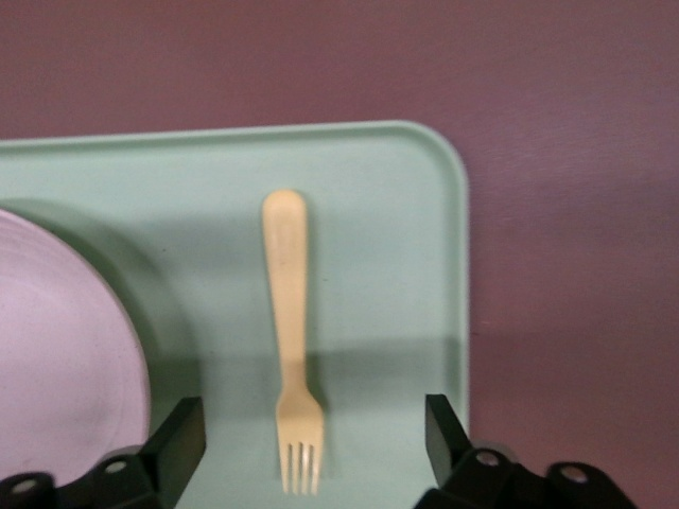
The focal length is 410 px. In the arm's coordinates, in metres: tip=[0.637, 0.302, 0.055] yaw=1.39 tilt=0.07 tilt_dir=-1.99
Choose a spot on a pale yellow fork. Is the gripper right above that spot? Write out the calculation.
Pale yellow fork: pixel (289, 318)
Going straight down, the gripper lands at: (327, 359)
Error right in the image ~ -0.019 m
Error up in the image ~ 0.024 m
Image right, in the arm's axes = (cos(yaw), sin(yaw)) = (cos(1.39), sin(1.39)) = (0.180, 0.984)
Image up, in the arm's axes = (-sin(yaw), cos(yaw)) = (-0.984, 0.180)
Move = error right * image right + error up * image up = -0.019 * (0.180, 0.984) + 0.024 * (-0.984, 0.180) = (-0.027, -0.014) m
Goal = tip + move = (0.637, 0.302) + (-0.027, -0.014) = (0.610, 0.288) m
Length of the move = sqrt((-0.027)**2 + (-0.014)**2) = 0.030 m
Lined up (within 0.02 m)? 0.030 >= 0.02, so no
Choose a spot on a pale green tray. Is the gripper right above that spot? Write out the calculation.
Pale green tray: pixel (382, 266)
Going straight down, the gripper lands at: (327, 359)
Error right in the image ~ 0.028 m
Error up in the image ~ 0.050 m
Image right, in the arm's axes = (cos(yaw), sin(yaw)) = (cos(1.39), sin(1.39)) = (0.180, 0.984)
Image up, in the arm's axes = (-sin(yaw), cos(yaw)) = (-0.984, 0.180)
Move = error right * image right + error up * image up = 0.028 * (0.180, 0.984) + 0.050 * (-0.984, 0.180) = (-0.044, 0.037) m
Goal = tip + move = (0.637, 0.302) + (-0.044, 0.037) = (0.593, 0.339) m
Length of the move = sqrt((-0.044)**2 + 0.037**2) = 0.057 m
Lined up (within 0.02 m)? 0.057 >= 0.02, so no
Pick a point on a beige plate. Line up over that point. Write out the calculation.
Beige plate: pixel (53, 362)
Going straight down, the gripper lands at: (327, 359)
Error right in the image ~ -0.148 m
Error up in the image ~ -0.002 m
Image right, in the arm's axes = (cos(yaw), sin(yaw)) = (cos(1.39), sin(1.39)) = (0.180, 0.984)
Image up, in the arm's axes = (-sin(yaw), cos(yaw)) = (-0.984, 0.180)
Move = error right * image right + error up * image up = -0.148 * (0.180, 0.984) + (-0.002) * (-0.984, 0.180) = (-0.025, -0.146) m
Goal = tip + move = (0.637, 0.302) + (-0.025, -0.146) = (0.612, 0.156) m
Length of the move = sqrt((-0.025)**2 + (-0.146)**2) = 0.148 m
Lined up before moving (within 0.02 m)? 0.148 >= 0.02, so no
